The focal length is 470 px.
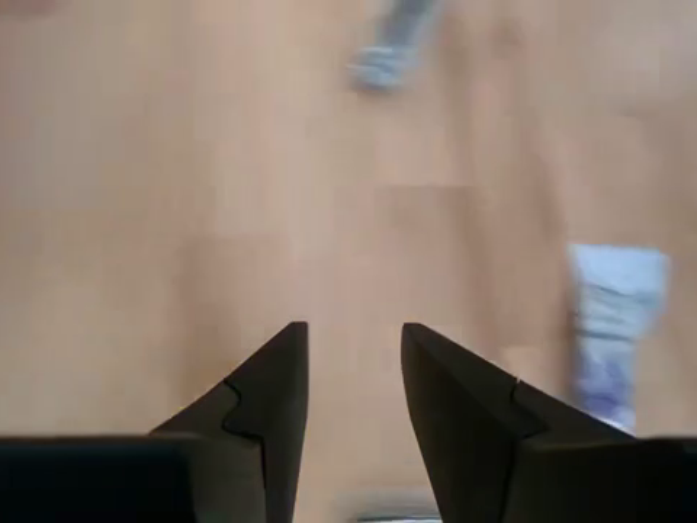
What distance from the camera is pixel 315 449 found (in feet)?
0.604

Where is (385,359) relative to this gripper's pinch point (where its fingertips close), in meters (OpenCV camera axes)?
(0.013, 0.021, 0.091)

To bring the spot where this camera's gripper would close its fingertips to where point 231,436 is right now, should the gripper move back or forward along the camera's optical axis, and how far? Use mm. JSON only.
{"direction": "back", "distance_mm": 52}

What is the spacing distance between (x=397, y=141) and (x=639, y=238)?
5.49 inches

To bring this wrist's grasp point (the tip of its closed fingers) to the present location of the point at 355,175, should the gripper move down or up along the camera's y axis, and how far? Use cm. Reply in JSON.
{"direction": "up", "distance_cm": 5.9}

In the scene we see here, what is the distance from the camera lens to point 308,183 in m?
0.207

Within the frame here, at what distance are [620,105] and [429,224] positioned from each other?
0.142 metres

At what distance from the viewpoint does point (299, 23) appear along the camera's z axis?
22.3 centimetres

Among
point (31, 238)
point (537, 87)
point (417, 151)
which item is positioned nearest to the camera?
point (31, 238)

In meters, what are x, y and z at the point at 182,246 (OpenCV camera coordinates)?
(-0.067, -0.006, 0.185)

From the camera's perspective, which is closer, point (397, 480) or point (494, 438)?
point (494, 438)

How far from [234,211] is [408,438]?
0.390 feet

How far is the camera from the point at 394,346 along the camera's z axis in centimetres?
20.3

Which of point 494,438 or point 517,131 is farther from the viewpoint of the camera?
point 517,131

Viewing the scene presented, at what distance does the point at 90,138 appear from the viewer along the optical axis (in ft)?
0.602

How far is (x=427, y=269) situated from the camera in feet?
0.706

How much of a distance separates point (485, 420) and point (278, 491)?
3.3cm

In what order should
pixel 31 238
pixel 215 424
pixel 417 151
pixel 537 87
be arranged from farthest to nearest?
pixel 537 87 → pixel 417 151 → pixel 31 238 → pixel 215 424

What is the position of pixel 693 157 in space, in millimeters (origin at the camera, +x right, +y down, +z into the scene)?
(194, -58, 278)

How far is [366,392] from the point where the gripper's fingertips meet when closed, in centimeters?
9.2

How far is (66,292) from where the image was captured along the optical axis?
0.555ft

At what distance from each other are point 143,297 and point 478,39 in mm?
210

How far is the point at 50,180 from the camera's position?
17.6cm

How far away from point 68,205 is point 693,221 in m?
0.311

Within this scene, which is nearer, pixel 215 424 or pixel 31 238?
pixel 215 424

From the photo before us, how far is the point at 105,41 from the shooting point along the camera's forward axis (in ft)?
0.635

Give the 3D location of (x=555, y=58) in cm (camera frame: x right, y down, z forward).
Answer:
(11.2, -11.0, 26.4)
